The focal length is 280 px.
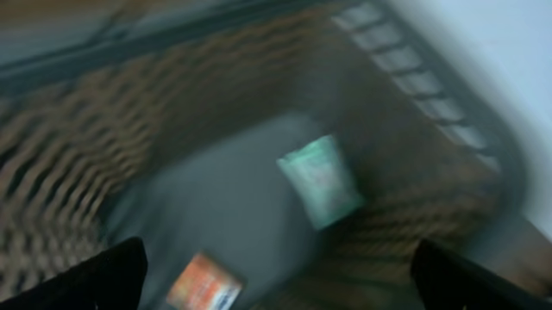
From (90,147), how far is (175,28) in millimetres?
158

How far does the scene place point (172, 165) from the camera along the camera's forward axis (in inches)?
16.35

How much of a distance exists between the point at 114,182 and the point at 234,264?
0.640 feet

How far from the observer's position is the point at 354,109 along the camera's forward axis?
372 millimetres

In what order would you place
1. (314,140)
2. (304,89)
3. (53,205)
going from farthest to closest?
(314,140), (304,89), (53,205)

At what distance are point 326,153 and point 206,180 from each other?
0.19 m

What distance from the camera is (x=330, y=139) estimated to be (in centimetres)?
45.1

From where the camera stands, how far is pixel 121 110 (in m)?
0.27

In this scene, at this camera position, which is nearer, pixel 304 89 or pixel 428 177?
pixel 428 177

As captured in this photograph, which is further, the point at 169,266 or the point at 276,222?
the point at 276,222

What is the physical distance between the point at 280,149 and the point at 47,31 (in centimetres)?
31.7

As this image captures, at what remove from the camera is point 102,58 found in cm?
21.7

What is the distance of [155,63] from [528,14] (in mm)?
512

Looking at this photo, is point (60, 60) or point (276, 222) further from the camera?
point (276, 222)

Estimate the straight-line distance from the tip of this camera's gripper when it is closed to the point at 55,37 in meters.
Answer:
0.22

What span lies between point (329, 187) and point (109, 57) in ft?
1.06

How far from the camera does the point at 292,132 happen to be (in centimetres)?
46.8

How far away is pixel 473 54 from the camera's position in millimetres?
479

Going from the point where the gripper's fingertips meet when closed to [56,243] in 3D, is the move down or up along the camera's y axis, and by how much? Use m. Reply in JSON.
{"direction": "down", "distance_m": 0.055}

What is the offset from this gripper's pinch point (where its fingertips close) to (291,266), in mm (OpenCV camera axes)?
(20, 125, 302)

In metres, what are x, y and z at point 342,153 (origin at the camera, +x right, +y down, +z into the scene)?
(0.102, -0.003, 0.442)

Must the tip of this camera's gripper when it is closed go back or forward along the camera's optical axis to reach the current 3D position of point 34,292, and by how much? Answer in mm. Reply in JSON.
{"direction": "back", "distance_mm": 34}

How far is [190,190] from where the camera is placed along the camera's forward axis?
41.1cm

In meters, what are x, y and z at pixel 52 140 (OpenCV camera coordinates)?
(-0.205, -0.013, 0.252)

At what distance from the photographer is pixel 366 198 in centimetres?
42.9

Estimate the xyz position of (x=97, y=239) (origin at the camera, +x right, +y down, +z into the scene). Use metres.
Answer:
(-0.226, 0.106, 0.348)

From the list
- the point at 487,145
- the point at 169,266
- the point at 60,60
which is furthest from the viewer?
the point at 169,266
